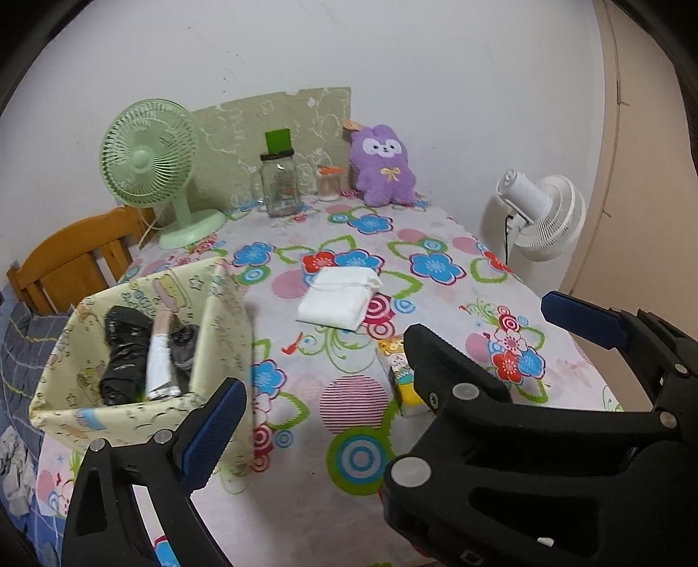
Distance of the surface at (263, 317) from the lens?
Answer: 301 millimeters
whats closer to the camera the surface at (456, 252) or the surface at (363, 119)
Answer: the surface at (456, 252)
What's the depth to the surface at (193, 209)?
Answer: 597 millimeters
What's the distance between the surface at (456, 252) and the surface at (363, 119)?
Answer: 429 millimeters
